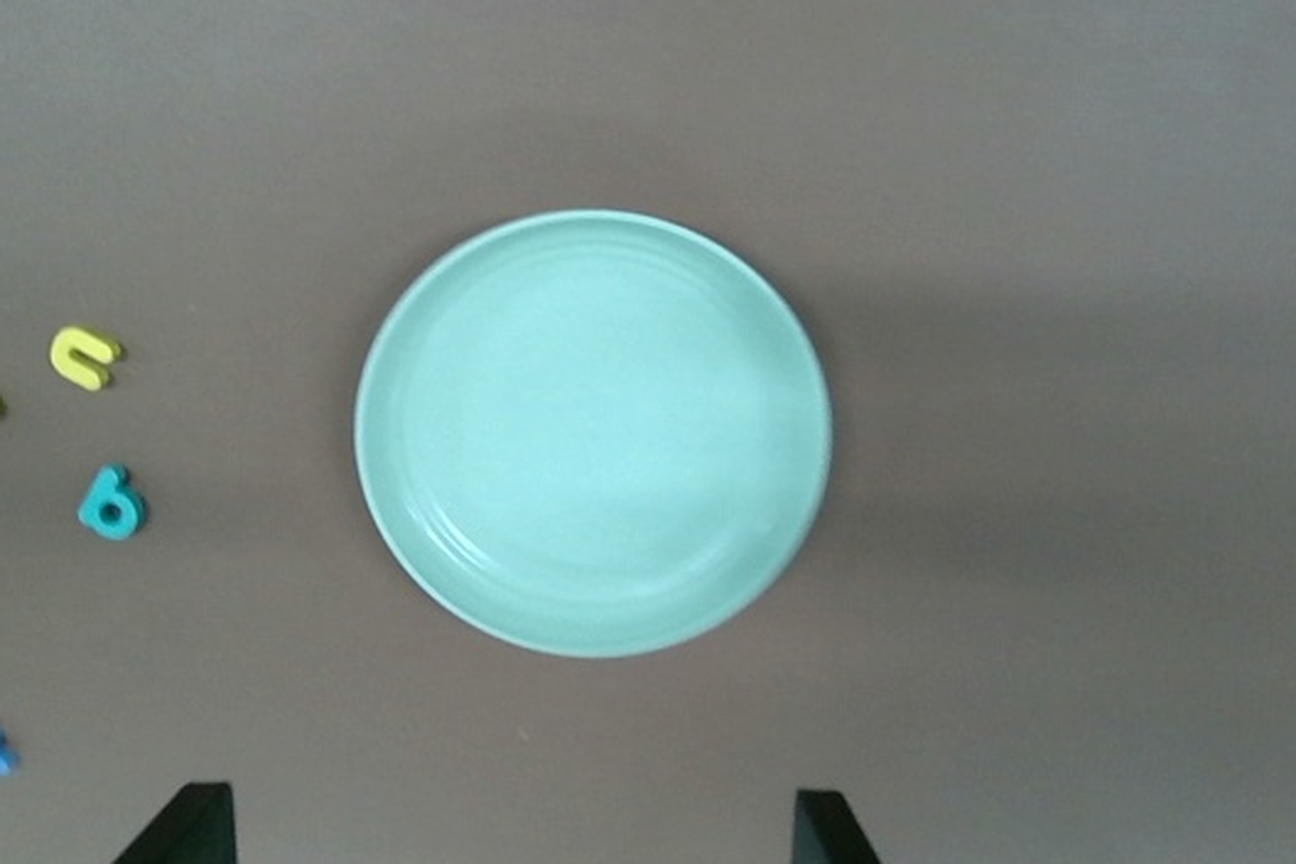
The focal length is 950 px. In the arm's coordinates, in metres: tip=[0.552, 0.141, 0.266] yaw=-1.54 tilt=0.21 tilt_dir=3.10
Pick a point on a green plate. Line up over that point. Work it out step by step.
Green plate: at (595, 433)
Where the gripper would land: (563, 405)
Offset right in the picture ≈ 0.015 m
Offset up in the picture ≈ -0.013 m
Picture right, in the arm's axes = (cos(yaw), sin(yaw)) = (cos(-1.54), sin(-1.54)) = (0.031, -1.000)
Picture up, in the arm's axes = (-sin(yaw), cos(yaw)) = (1.000, 0.031)
Move = offset right · picture right + offset up · picture up = 0.015 · (0.031, -1.000) + (-0.013) · (1.000, 0.031) = (-0.013, -0.015) m
Target = tip + move = (0.552, 0.141) + (-0.013, -0.015) = (0.539, 0.126) m
Distance to move = √((-0.013)² + (-0.015)²) = 0.01985 m
Lined up before moving (within 0.02 m)? 0.01985 < 0.02, so yes
